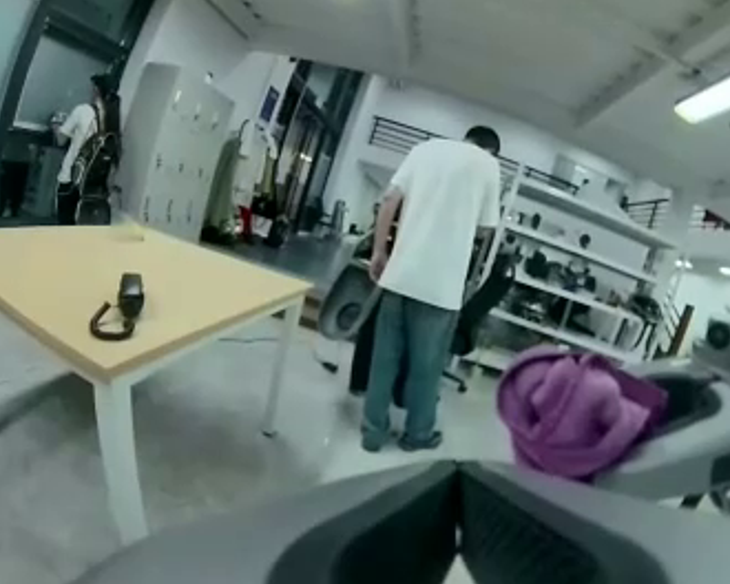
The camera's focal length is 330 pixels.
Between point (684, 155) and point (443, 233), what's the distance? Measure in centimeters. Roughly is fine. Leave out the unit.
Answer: 321
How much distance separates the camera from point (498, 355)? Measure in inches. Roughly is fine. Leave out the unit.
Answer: 118
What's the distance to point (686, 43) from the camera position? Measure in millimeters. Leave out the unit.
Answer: 1094
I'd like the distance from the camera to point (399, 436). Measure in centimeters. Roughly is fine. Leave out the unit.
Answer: 176
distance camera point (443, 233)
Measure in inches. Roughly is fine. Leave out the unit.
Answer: 53
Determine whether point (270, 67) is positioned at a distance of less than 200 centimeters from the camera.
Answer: no
